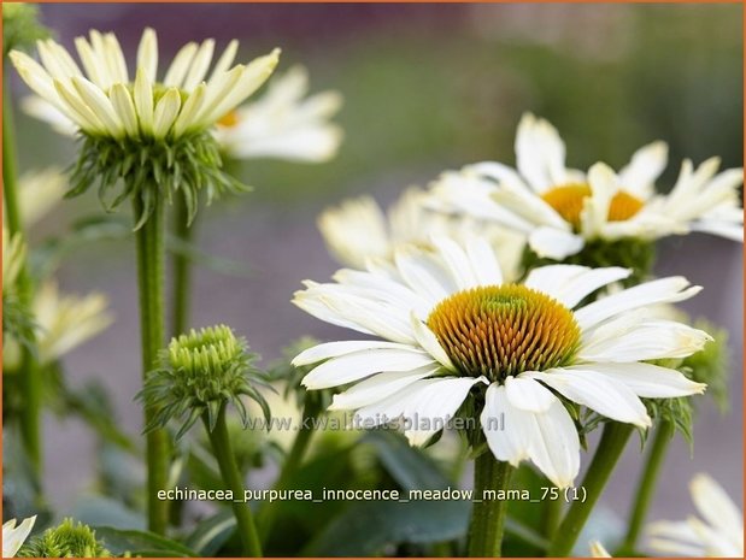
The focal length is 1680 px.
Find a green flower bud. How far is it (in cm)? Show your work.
Pixel: (201, 379)
Edge pixels: (144, 402), (254, 357)
Span in pixels = √((254 − 144)² + (402 − 357)²) = 119 px
Actual span ≈ 2.6 cm
Distance from the camera = focal length × actual span ÷ span in pixels = 1680 × 2.6 ÷ 119 = 36.7 cm
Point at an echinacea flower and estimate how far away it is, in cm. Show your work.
Pixel: (495, 349)
Edge pixels: (300, 353), (702, 346)
Span in pixels = √((702 − 300)² + (353 − 346)²) = 402 px
Actual span ≈ 8.7 cm
Distance from the camera = focal length × actual span ÷ span in pixels = 1680 × 8.7 ÷ 402 = 36.4 cm
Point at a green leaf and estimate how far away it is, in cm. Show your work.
Pixel: (389, 526)
Edge pixels: (303, 550), (468, 513)
Span in pixels = √((468 − 303)² + (550 − 513)²) = 169 px
Actual span ≈ 4.2 cm
Distance from the camera = focal length × actual span ÷ span in pixels = 1680 × 4.2 ÷ 169 = 41.8 cm
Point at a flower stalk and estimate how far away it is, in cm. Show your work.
Pixel: (152, 346)
Edge pixels: (137, 196), (159, 534)
Span in pixels = √((159 − 137)² + (534 − 196)²) = 339 px
Actual span ≈ 8.1 cm
Distance from the camera = focal length × actual span ÷ span in pixels = 1680 × 8.1 ÷ 339 = 40.1 cm
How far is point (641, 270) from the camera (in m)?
0.443
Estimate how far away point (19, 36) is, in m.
0.447
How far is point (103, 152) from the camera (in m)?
0.394
